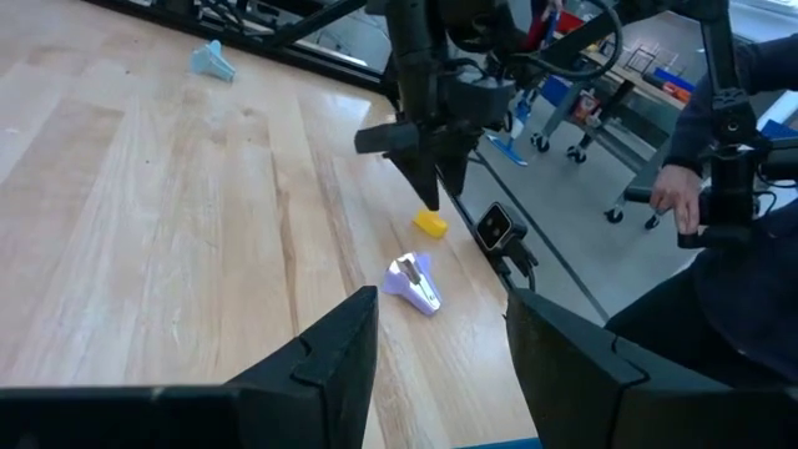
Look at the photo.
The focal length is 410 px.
**Determine whether the gripper is lined up with the small yellow block to a tolerance of 5 centimeters.**
No

